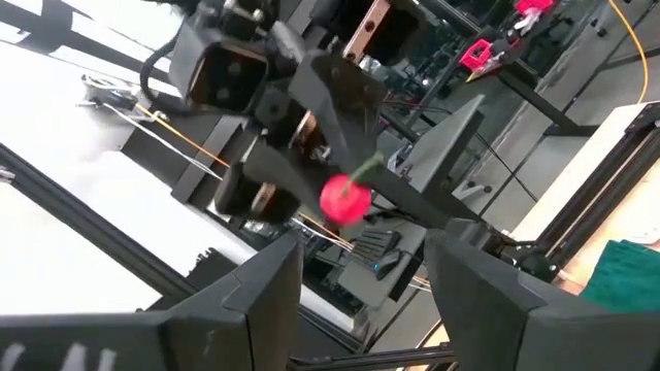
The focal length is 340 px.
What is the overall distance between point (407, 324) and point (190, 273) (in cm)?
194.1

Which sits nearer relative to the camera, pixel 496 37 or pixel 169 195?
pixel 496 37

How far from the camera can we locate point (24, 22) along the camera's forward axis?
3.550 ft

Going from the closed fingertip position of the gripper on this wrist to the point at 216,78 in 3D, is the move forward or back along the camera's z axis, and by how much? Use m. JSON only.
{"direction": "forward", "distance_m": 0.091}

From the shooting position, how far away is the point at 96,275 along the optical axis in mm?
2654

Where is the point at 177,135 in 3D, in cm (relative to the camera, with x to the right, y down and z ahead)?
(-159.7, -50.5, 334.7)

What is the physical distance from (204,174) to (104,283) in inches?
51.80

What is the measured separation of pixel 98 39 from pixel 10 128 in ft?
5.154

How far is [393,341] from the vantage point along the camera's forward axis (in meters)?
2.652

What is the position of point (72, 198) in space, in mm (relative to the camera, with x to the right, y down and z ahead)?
(-451, 22, 565)

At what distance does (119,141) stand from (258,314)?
389.0 centimetres

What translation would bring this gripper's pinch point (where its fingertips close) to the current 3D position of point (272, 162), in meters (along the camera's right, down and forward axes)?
(-0.052, -0.034, 0.108)

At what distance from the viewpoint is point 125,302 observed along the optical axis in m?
2.666

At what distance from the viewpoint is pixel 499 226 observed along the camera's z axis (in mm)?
2445

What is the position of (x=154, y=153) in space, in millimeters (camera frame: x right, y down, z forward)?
(-1907, -341, 3472)

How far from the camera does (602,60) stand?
2.683 m

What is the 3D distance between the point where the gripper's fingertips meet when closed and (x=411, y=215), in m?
0.463

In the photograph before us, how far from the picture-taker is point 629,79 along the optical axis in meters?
2.207

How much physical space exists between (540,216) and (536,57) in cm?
378.6

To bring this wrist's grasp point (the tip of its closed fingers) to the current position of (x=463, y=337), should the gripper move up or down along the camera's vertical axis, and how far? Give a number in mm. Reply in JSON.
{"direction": "down", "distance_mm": 18}

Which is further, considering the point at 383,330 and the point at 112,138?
the point at 112,138

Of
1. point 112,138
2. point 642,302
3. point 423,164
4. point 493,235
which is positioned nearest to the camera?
point 642,302

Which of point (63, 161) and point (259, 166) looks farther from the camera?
point (63, 161)

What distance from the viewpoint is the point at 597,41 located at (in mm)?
2987

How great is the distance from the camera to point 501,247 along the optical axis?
1.810ft

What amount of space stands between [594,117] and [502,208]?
0.859 meters

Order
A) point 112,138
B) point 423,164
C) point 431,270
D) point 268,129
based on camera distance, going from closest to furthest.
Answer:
point 431,270 < point 268,129 < point 423,164 < point 112,138
